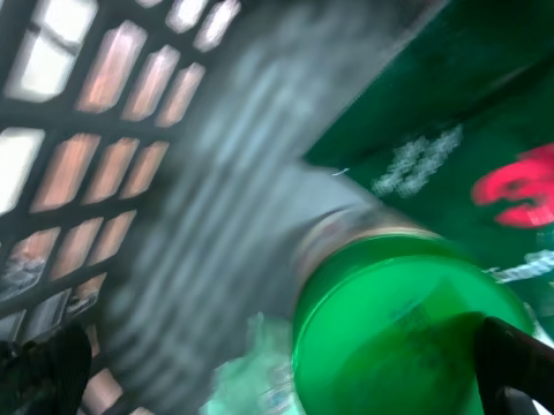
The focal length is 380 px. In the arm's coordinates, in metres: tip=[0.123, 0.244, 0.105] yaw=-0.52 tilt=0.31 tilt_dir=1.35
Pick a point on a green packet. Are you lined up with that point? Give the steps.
Green packet: pixel (504, 205)
Where the gripper would land: (299, 250)
Gap right in the image ≈ 0.086 m
Gap up in the image ≈ 0.026 m
Image right, in the arm's axes = (cos(yaw), sin(yaw)) = (cos(-0.52), sin(-0.52)) = (0.868, -0.497)
Image up, in the arm's axes = (-sin(yaw), cos(yaw)) = (0.497, 0.868)
Move = gap right * image right + gap up * image up = 0.086 * (0.868, -0.497) + 0.026 * (0.497, 0.868) = (0.088, -0.020) m
Target = tip + move = (0.123, 0.244) + (0.088, -0.020) = (0.211, 0.224) m
Distance to move = sqrt(0.088^2 + (-0.020)^2) = 0.090 m
Lined up (within 0.02 m)? 0.090 >= 0.02, so no
